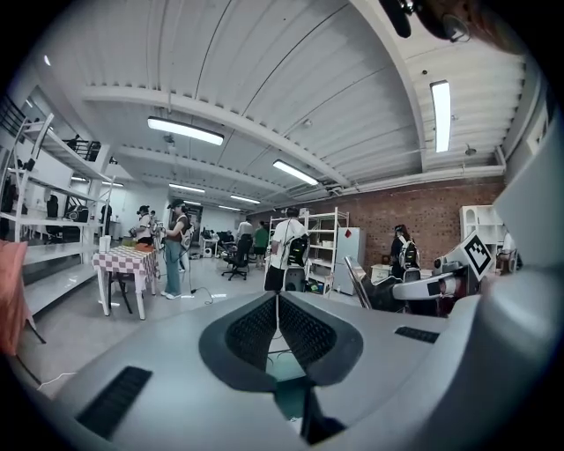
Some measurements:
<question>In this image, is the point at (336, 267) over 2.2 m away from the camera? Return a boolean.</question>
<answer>true</answer>
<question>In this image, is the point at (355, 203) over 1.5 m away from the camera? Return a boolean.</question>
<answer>true</answer>
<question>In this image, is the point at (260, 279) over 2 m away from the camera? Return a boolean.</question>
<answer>true</answer>
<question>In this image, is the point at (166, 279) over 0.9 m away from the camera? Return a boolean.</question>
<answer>true</answer>
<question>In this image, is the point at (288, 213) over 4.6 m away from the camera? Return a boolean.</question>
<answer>false</answer>
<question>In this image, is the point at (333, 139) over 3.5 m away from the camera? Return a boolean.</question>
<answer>false</answer>
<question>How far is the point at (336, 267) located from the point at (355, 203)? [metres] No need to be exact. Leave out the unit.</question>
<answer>1.8</answer>
